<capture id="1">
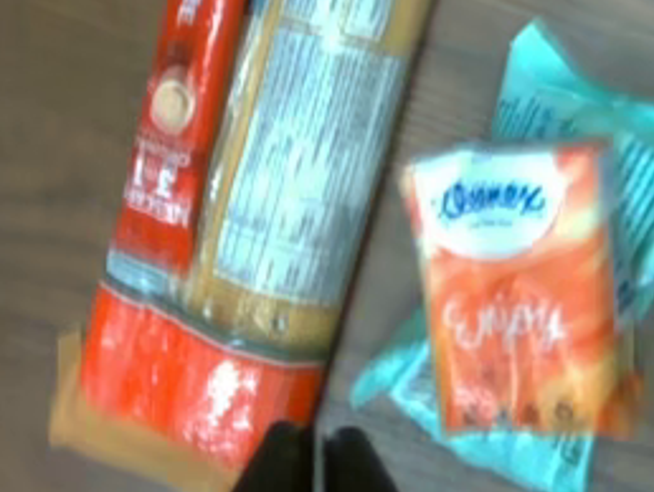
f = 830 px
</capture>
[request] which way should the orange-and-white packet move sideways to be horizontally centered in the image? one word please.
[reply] left
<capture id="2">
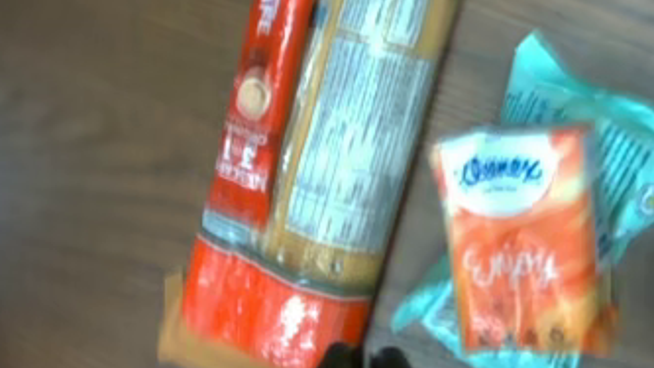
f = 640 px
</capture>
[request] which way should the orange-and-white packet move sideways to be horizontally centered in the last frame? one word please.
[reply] left
